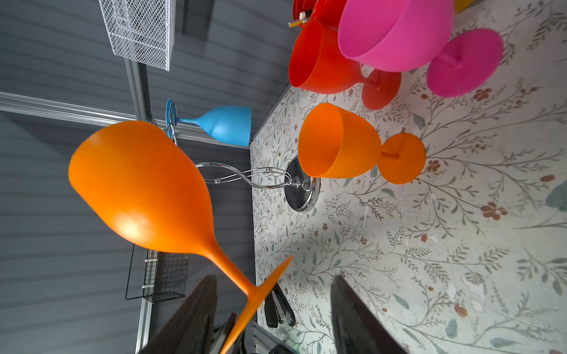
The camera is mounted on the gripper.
**Question:** Camera frame question: should the TCP go up or down to point at the pink goblet at (393, 33)? Use a full sentence.
**Answer:** Aiming the end effector at the pink goblet at (393, 33) requires, in the camera image, a move up.

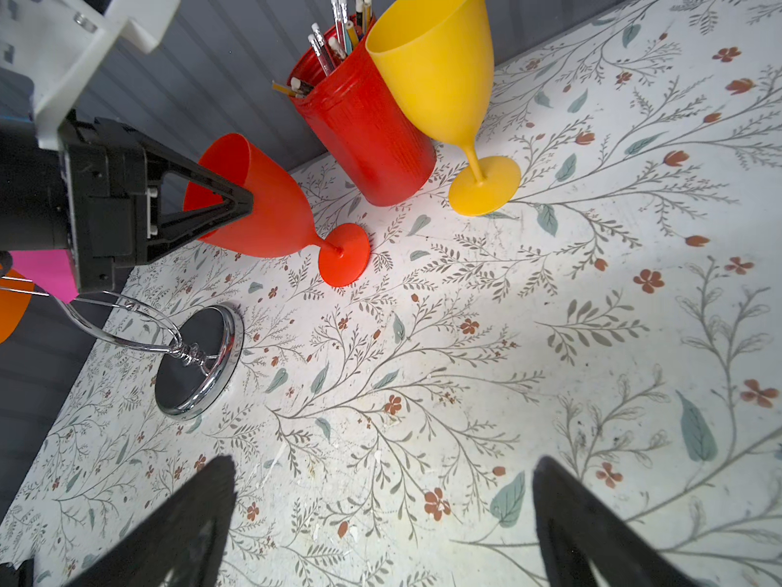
**Question:** Camera frame question: should the TCP go up or down to point at the red pencil cup? Use a full sentence.
**Answer:** Aiming the end effector at the red pencil cup requires, in the camera image, a move up.

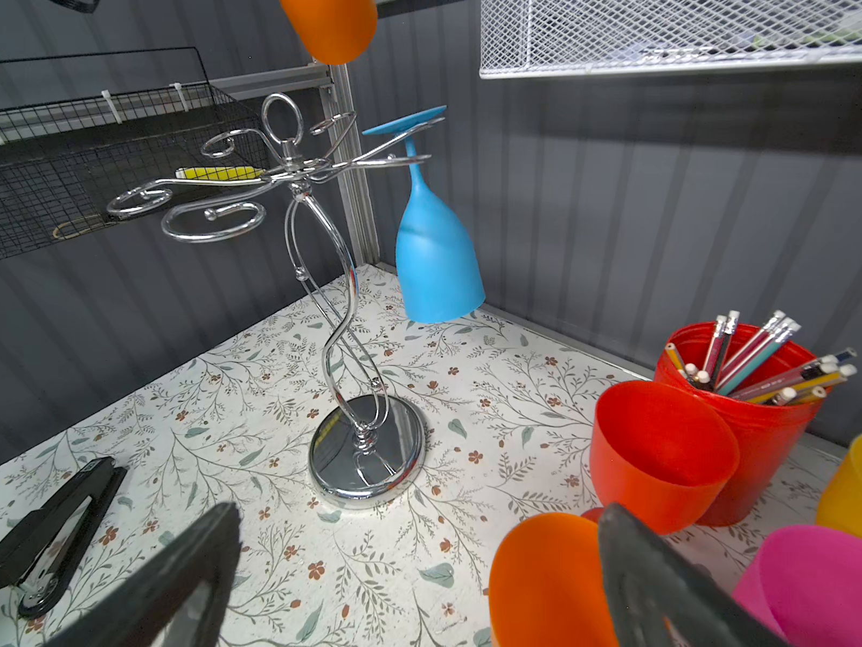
**Question:** Camera frame question: should the TCP go up or down to point at the pink cup at (843, 583)? Use a full sentence.
**Answer:** Aiming the end effector at the pink cup at (843, 583) requires, in the camera image, a move down.

